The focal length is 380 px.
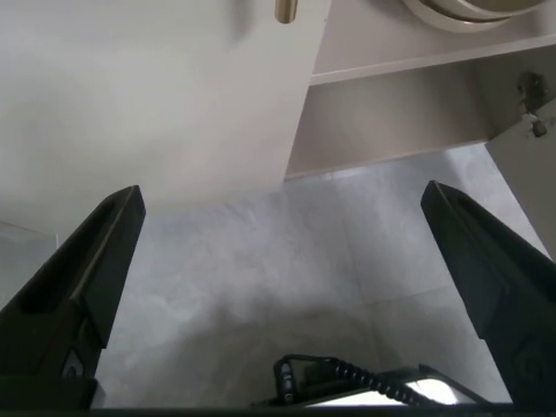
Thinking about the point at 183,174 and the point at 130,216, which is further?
the point at 183,174

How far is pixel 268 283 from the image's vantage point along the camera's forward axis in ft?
2.347

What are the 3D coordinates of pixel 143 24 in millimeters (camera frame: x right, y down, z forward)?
(-75, -102, 205)

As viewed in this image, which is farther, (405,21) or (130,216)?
(405,21)

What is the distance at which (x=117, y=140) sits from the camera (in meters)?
0.332

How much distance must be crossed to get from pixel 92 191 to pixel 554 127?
610 millimetres

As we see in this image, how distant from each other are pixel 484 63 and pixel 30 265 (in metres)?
0.789

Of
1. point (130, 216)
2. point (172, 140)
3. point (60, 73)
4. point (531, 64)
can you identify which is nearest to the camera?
point (130, 216)

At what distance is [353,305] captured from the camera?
725mm

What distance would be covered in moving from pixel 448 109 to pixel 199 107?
1.611ft

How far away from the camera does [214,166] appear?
45.9 centimetres

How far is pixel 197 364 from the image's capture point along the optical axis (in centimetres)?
67.2

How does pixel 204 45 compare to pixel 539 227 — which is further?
pixel 539 227

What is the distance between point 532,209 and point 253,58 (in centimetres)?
55.1

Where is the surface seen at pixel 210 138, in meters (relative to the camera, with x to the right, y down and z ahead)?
(-0.069, -0.070, 0.377)

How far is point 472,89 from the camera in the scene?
2.147 ft

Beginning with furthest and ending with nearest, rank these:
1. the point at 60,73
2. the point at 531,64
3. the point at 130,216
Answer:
the point at 531,64
the point at 60,73
the point at 130,216

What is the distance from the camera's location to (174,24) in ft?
0.693

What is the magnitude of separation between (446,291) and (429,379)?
0.314 meters

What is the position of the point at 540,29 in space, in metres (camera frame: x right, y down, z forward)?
(0.255, -0.174, 0.381)

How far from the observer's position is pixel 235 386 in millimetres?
670

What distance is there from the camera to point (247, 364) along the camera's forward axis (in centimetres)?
68.0

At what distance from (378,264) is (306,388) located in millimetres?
331
